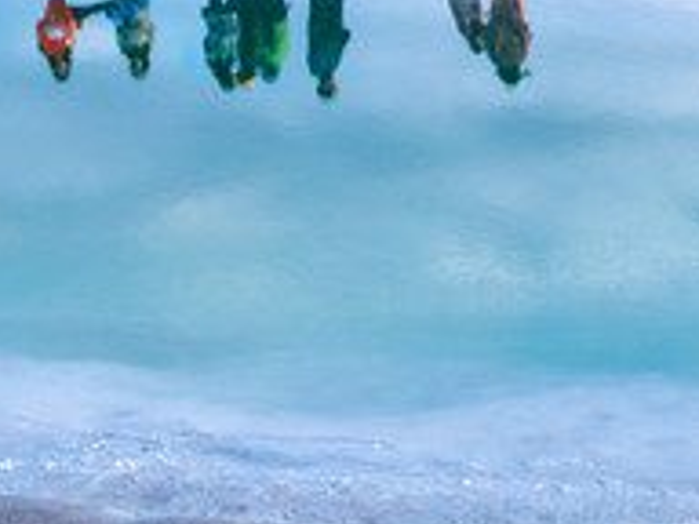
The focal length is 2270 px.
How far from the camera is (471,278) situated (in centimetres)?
1236

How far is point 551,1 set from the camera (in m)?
23.0

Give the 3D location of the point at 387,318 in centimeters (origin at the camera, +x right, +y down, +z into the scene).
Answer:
(20, 29, 1159)

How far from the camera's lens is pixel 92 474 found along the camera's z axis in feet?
29.3

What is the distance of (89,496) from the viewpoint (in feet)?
28.5

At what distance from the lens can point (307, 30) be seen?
21.2 m

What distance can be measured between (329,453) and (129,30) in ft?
40.8

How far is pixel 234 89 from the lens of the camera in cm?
1826

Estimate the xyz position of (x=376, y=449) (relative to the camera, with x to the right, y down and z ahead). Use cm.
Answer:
(11, 78, 941)

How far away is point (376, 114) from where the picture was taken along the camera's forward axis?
17033mm

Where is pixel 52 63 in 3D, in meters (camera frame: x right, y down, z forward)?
(-2.45, -1.64, 19.31)

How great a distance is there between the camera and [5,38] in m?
20.7

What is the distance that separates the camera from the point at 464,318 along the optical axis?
37.9ft
